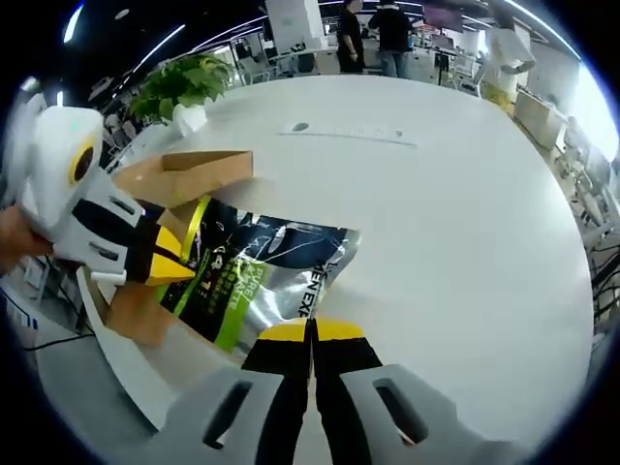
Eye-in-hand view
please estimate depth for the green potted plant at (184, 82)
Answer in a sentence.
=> The depth of the green potted plant at (184, 82) is 41.5 cm.
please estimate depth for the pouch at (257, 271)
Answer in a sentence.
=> The depth of the pouch at (257, 271) is 15.2 cm.
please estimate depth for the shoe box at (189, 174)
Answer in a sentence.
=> The depth of the shoe box at (189, 174) is 18.9 cm.
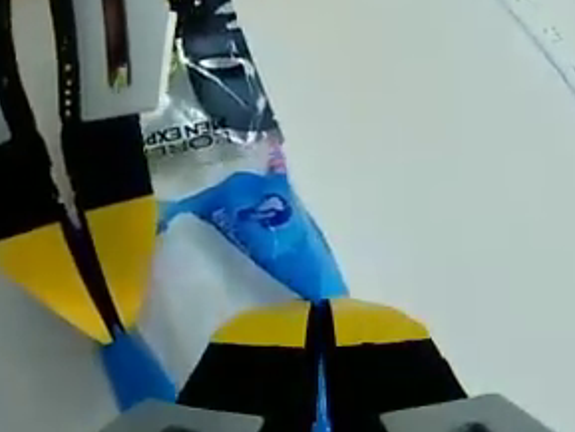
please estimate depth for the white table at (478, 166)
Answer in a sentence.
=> The depth of the white table at (478, 166) is 23.5 cm.
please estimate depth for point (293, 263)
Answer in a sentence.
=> The depth of point (293, 263) is 13.5 cm.
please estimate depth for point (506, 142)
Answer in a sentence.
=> The depth of point (506, 142) is 24.4 cm.
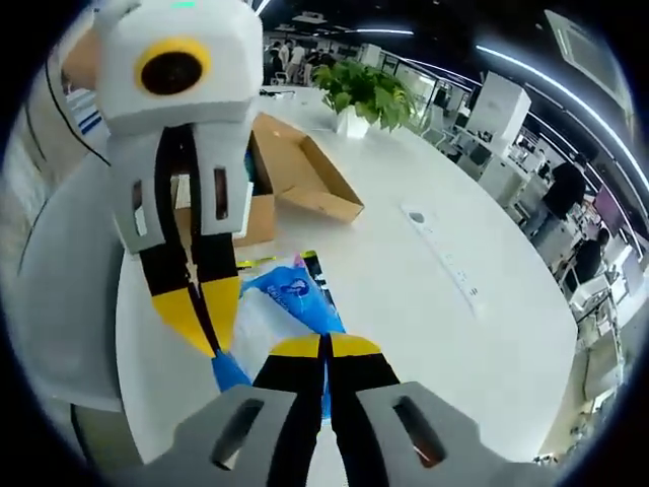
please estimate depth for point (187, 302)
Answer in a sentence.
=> The depth of point (187, 302) is 8.4 cm.
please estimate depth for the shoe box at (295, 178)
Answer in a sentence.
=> The depth of the shoe box at (295, 178) is 37.7 cm.
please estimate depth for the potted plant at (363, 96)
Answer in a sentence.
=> The depth of the potted plant at (363, 96) is 56.8 cm.
